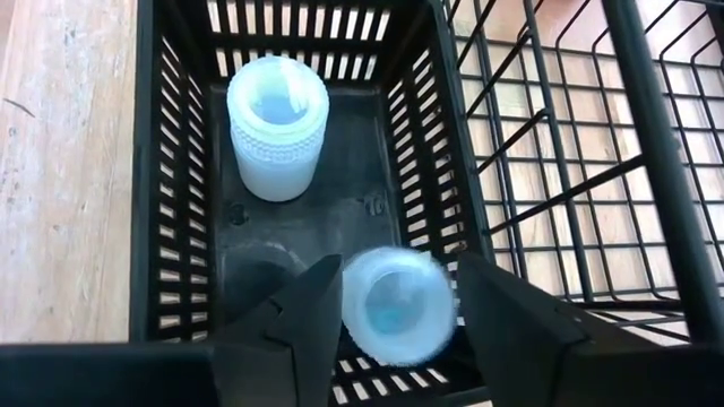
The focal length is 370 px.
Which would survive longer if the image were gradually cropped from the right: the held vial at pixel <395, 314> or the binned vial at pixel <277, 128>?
the binned vial
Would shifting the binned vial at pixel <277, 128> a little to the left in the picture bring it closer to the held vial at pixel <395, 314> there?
no
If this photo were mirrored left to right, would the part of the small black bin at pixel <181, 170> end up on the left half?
no
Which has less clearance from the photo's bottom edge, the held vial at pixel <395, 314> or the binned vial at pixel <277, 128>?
the held vial
